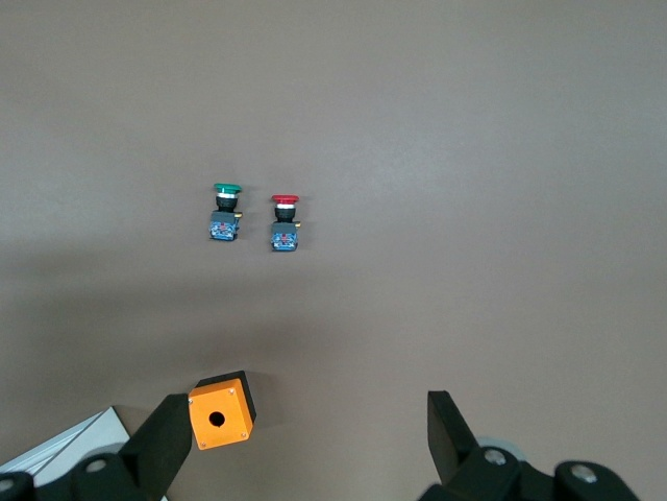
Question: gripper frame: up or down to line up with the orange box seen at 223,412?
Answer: down

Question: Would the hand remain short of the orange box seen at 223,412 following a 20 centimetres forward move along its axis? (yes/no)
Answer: yes

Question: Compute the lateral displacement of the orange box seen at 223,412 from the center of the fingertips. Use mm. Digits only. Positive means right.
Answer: -140

